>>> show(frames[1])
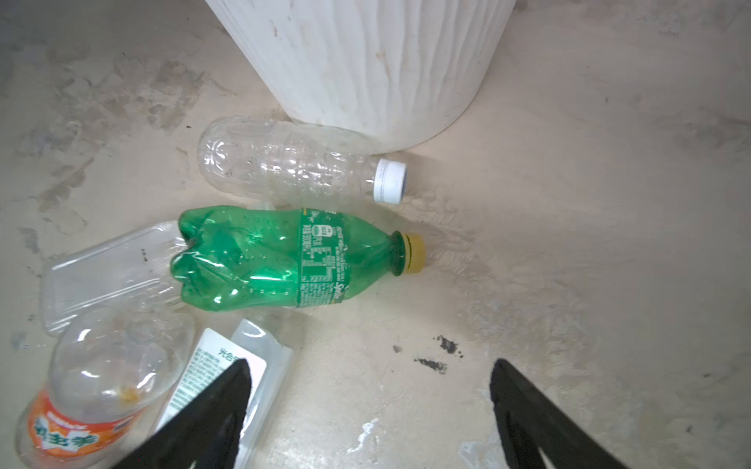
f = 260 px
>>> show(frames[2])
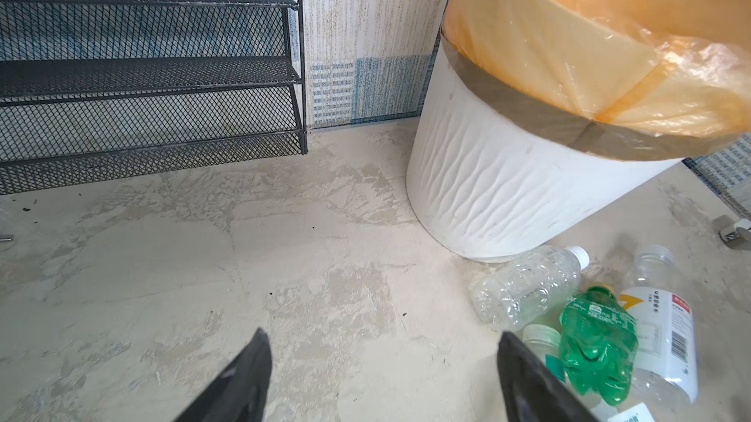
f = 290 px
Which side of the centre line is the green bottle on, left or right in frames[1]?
left
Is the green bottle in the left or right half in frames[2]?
right
